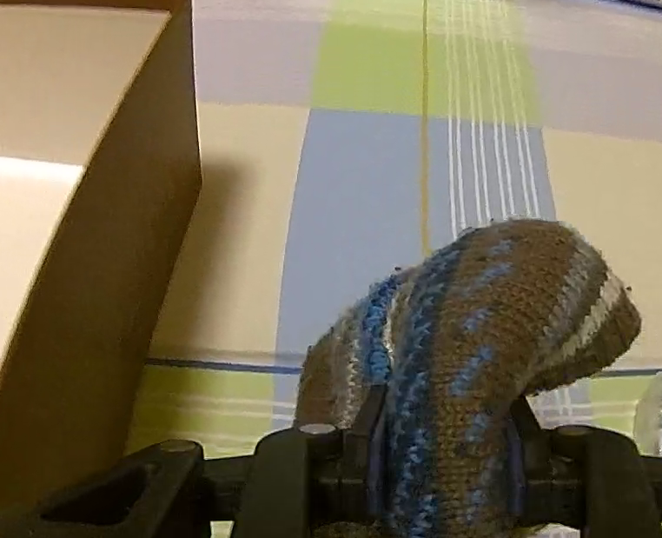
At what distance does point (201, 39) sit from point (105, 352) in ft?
0.889

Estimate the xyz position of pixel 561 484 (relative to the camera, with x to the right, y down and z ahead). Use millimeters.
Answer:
(34, 33, 89)

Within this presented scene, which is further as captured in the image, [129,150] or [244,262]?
[244,262]

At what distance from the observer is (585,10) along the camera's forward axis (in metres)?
0.487

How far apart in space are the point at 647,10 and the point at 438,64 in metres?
0.241

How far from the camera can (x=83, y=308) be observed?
19.7cm

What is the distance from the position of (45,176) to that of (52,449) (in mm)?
206

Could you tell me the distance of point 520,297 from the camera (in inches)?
4.49

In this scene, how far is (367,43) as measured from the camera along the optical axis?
0.431m

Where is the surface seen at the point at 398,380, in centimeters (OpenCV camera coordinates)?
(1.2, 2.0, 11.3)

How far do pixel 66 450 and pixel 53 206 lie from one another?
0.579 ft

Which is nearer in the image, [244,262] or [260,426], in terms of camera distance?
[260,426]

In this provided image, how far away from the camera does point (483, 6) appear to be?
473mm

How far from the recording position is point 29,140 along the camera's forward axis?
0.331 metres

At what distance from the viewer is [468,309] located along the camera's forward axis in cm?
11.4

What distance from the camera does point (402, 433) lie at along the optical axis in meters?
0.107

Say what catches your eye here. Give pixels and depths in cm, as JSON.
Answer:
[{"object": "open brown cardboard box", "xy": [118, 249], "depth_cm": 22.5}, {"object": "checked worktop", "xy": [640, 180], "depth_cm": 36.9}, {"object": "grey-and-blue knitted sock", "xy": [466, 352], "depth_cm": 10.9}]

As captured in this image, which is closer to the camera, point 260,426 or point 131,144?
point 131,144
